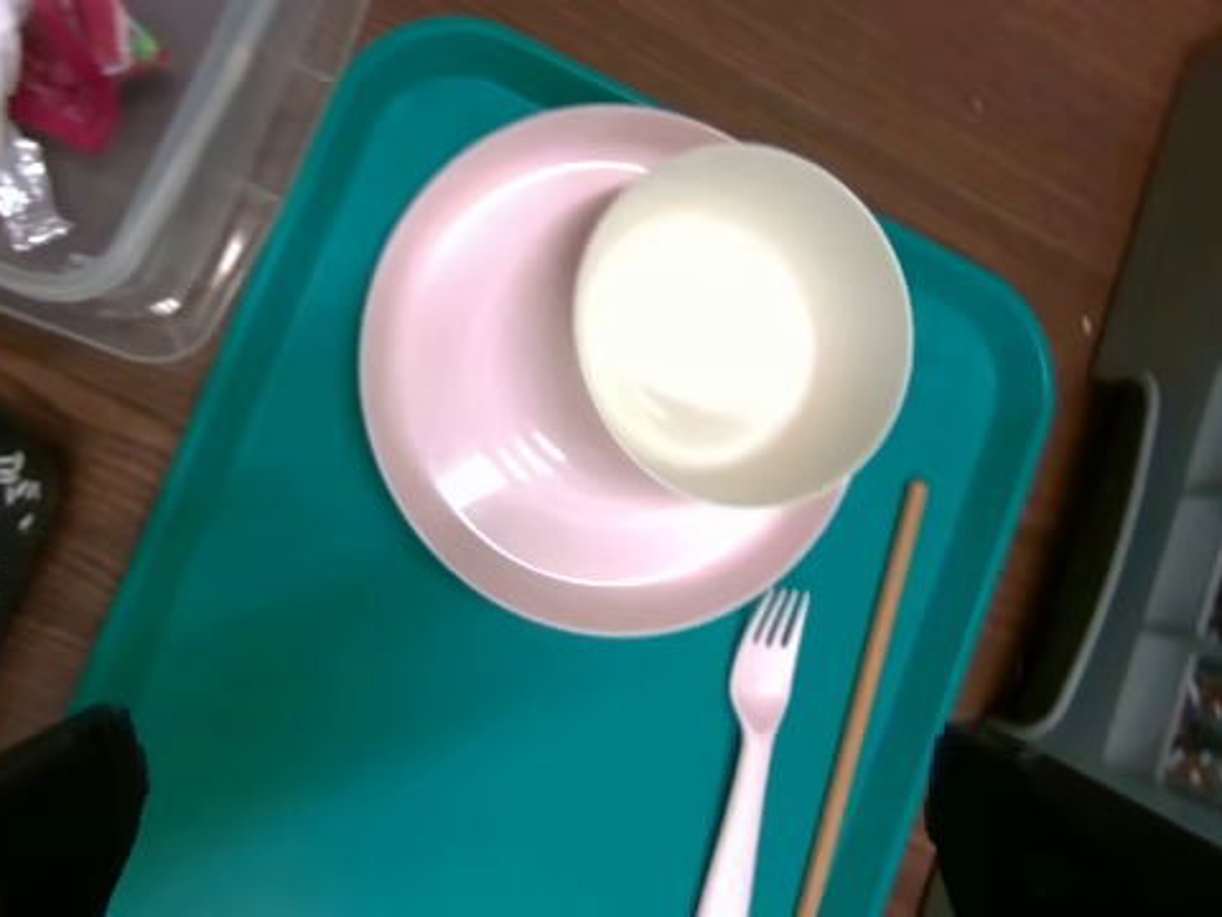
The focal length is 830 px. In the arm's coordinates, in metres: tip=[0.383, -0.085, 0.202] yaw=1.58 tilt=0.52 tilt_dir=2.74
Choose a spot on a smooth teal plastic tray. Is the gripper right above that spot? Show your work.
Smooth teal plastic tray: at (431, 760)
Going straight down, the gripper lands at: (406, 565)
Offset right in the picture: about 0.010 m
Offset up in the picture: about -0.070 m
Picture right, in the arm's axes = (cos(yaw), sin(yaw)) = (cos(1.58), sin(1.58)) = (-0.009, 1.000)
Picture up, in the arm's axes = (-sin(yaw), cos(yaw)) = (-1.000, -0.009)
Move = offset right * picture right + offset up * picture up = 0.010 * (-0.009, 1.000) + (-0.070) * (-1.000, -0.009) = (0.070, 0.011) m
Target = tip + move = (0.383, -0.085) + (0.070, 0.011) = (0.453, -0.074) m
Length of the move = sqrt(0.070^2 + 0.011^2) = 0.071 m
Lined up (within 0.02 m)? 0.071 >= 0.02, so no
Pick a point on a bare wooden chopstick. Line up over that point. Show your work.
Bare wooden chopstick: at (833, 811)
Going straight down, the gripper lands at: (406, 565)
Offset right in the picture: about 0.166 m
Offset up in the picture: about -0.098 m
Picture right, in the arm's axes = (cos(yaw), sin(yaw)) = (cos(1.58), sin(1.58)) = (-0.009, 1.000)
Picture up, in the arm's axes = (-sin(yaw), cos(yaw)) = (-1.000, -0.009)
Move = offset right * picture right + offset up * picture up = 0.166 * (-0.009, 1.000) + (-0.098) * (-1.000, -0.009) = (0.097, 0.167) m
Target = tip + move = (0.383, -0.085) + (0.097, 0.167) = (0.480, 0.082) m
Length of the move = sqrt(0.097^2 + 0.167^2) = 0.193 m
Lined up before moving (within 0.02 m)? 0.193 >= 0.02, so no
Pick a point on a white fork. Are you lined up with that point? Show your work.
White fork: at (767, 658)
Going straight down, the gripper lands at: (406, 565)
Offset right in the picture: about 0.137 m
Offset up in the picture: about -0.036 m
Picture right, in the arm's axes = (cos(yaw), sin(yaw)) = (cos(1.58), sin(1.58)) = (-0.009, 1.000)
Picture up, in the arm's axes = (-sin(yaw), cos(yaw)) = (-1.000, -0.009)
Move = offset right * picture right + offset up * picture up = 0.137 * (-0.009, 1.000) + (-0.036) * (-1.000, -0.009) = (0.035, 0.137) m
Target = tip + move = (0.383, -0.085) + (0.035, 0.137) = (0.418, 0.052) m
Length of the move = sqrt(0.035^2 + 0.137^2) = 0.141 m
Lined up (within 0.02 m)? 0.141 >= 0.02, so no
